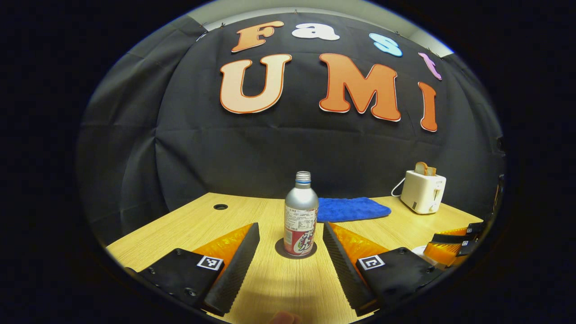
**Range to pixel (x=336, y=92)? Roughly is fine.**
Approximately 18 in

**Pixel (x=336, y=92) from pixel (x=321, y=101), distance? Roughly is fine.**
Approximately 3 in

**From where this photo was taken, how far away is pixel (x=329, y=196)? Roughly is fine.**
Approximately 22 in

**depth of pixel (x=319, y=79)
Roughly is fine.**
Approximately 18 in

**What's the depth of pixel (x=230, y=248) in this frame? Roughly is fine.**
Approximately 4 in

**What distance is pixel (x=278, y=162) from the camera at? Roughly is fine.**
Approximately 22 in

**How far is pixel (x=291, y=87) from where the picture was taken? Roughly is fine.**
Approximately 19 in

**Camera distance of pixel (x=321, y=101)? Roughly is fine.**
Approximately 19 in

